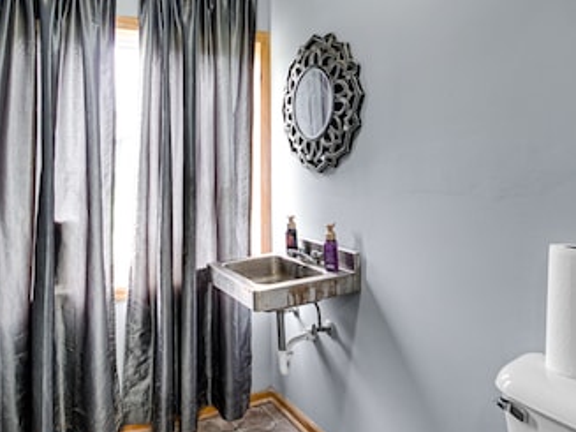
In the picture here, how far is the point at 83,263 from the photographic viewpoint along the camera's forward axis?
2448 mm

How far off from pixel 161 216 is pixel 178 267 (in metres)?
0.27

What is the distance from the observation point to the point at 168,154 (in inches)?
101

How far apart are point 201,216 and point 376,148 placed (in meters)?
1.02

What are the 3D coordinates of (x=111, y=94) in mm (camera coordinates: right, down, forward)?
(-802, -562, 2459)

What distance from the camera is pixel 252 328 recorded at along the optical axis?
9.78 feet

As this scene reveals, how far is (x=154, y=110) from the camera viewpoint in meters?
2.54

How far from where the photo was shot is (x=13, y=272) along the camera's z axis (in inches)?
92.6

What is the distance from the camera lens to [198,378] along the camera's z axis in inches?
110

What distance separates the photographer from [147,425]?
2784 mm

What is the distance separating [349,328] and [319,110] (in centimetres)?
95

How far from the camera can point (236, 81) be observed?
269 centimetres

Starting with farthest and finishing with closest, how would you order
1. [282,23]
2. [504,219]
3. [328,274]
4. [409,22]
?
[282,23]
[328,274]
[409,22]
[504,219]

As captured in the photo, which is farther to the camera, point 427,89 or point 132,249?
point 132,249

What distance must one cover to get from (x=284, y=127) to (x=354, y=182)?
0.62 m

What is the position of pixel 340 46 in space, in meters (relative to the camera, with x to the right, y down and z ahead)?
(0.23, -0.71, 2.19)

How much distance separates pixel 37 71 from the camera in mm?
2321

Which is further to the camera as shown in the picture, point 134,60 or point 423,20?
point 134,60

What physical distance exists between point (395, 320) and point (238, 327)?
40.5 inches

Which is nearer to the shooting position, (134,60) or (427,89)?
(427,89)

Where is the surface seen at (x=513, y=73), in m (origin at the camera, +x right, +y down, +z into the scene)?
(0.64, -0.41, 1.46)

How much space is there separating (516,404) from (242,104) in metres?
1.92

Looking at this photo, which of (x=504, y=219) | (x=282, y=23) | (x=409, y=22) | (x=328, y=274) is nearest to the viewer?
(x=504, y=219)
